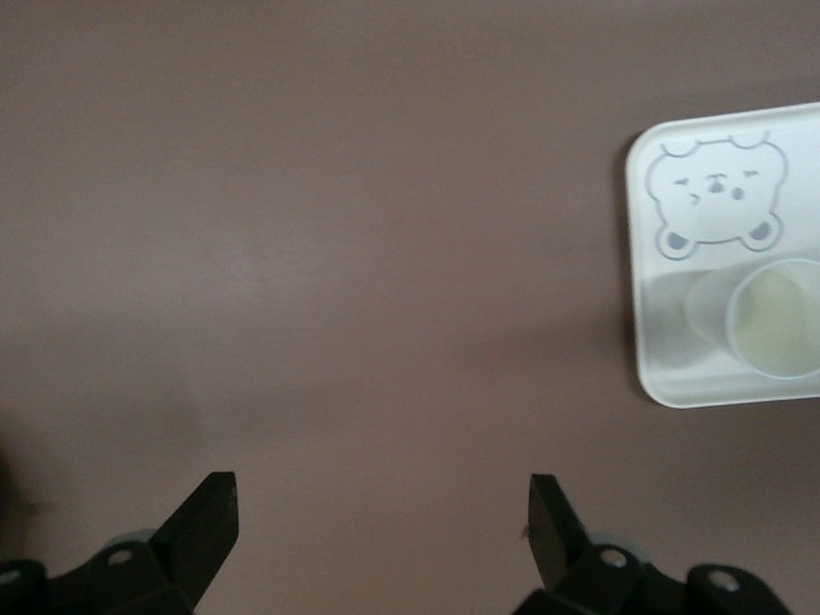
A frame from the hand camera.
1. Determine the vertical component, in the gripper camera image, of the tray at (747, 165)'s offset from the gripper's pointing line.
Up: 155 mm
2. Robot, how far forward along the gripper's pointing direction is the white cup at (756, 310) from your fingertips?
Around 226 mm
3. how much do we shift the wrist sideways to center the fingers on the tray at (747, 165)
Right: 263 mm
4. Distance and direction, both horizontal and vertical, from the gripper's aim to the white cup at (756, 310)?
Right: 278 mm, up: 45 mm
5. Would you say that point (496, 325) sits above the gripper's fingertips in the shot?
Yes
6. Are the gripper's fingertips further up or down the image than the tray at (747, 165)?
Down
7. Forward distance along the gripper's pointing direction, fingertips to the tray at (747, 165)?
Around 224 mm
